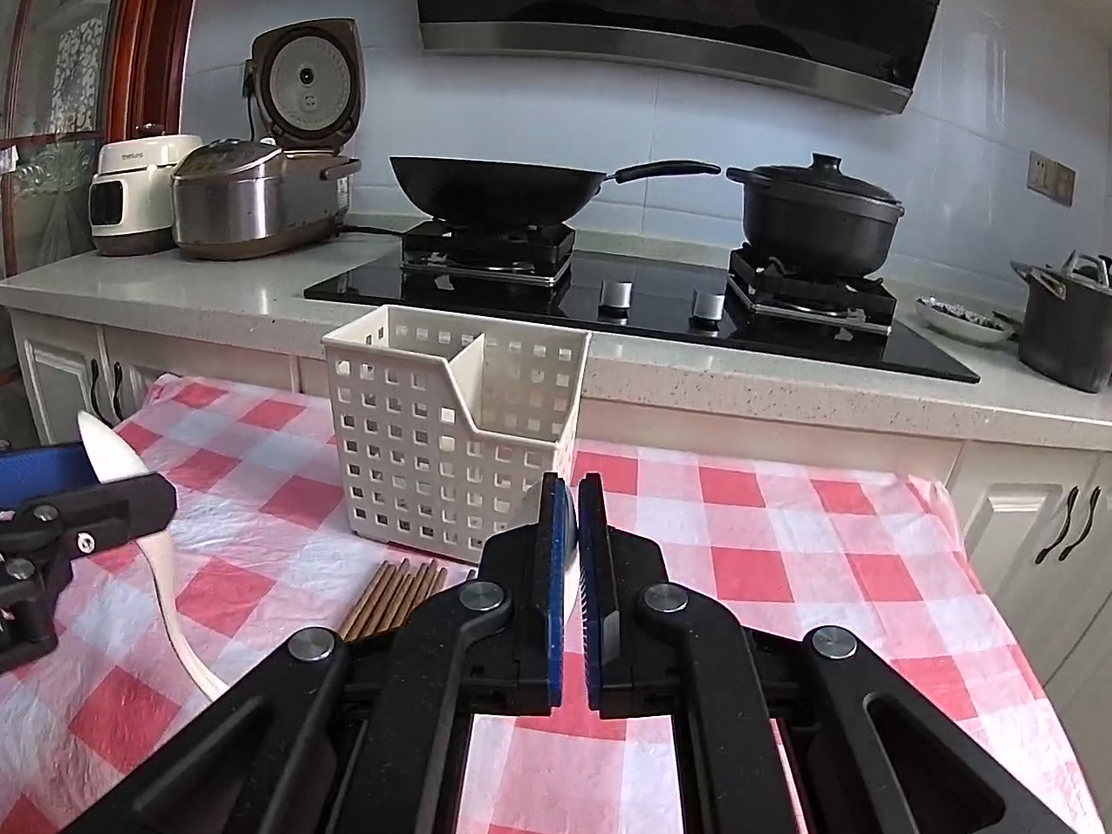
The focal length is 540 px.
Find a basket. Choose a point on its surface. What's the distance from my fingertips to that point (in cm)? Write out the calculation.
Where the fingertips would meet: at (569, 508), depth ~ 12.9 cm
Basket: at (453, 410), depth ~ 29.5 cm
Forward = object depth - fingertip depth = 29.5 - 12.9 = 16.6 cm
Right of the fingertips ~ -6.3 cm
Down from the fingertips ~ -0.8 cm
Total distance = sqrt(forward**2 + right**2 + down**2) = sqrt(16.6**2 + (-6.3)**2 + (-0.8)**2) = 17.8 cm
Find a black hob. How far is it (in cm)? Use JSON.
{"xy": [516, 304], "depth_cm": 59.4}
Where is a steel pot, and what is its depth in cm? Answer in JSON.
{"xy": [821, 221], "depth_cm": 60.8}
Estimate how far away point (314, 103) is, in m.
0.902
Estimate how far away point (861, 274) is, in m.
0.646
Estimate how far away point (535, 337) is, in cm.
35.5
